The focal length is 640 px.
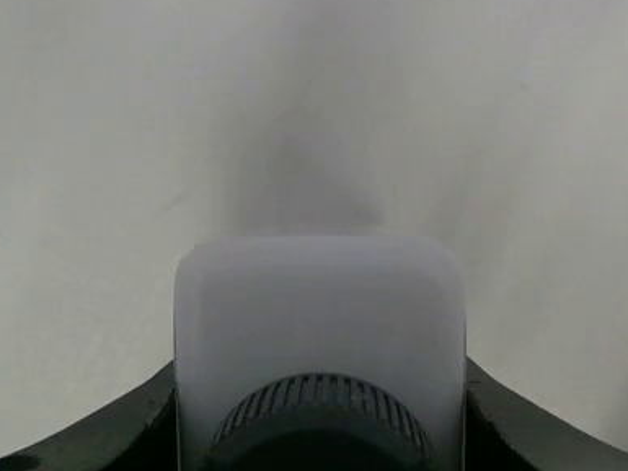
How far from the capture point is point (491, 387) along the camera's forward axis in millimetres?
105

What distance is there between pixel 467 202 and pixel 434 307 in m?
0.146

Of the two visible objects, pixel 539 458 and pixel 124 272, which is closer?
pixel 539 458

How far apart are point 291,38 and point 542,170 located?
0.113m

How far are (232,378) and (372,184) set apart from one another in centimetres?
15.8

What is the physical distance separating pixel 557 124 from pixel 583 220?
0.040 metres

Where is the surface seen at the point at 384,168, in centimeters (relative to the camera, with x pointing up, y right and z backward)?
(2.6, 2.8, -25.6)

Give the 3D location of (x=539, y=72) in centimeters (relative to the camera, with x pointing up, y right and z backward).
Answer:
(6.5, 9.0, -25.4)

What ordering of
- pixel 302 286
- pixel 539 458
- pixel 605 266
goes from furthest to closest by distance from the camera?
pixel 605 266, pixel 302 286, pixel 539 458

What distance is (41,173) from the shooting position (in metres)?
0.260

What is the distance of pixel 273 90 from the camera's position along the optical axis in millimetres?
257

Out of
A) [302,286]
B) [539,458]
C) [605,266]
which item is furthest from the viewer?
[605,266]

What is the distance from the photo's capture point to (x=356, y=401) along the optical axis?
0.091 metres

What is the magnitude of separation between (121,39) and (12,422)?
0.532 feet

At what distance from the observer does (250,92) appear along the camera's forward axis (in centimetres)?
25.7

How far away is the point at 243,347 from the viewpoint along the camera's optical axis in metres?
0.111

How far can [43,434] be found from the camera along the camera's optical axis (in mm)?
260

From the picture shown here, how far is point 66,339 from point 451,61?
0.192m

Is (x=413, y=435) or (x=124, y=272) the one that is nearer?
(x=413, y=435)

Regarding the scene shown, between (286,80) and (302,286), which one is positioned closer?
(302,286)

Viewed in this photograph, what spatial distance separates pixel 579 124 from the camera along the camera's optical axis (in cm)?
25.4

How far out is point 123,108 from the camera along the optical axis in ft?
0.849

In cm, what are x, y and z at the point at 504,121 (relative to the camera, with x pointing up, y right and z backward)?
(4.5, 7.6, -25.4)
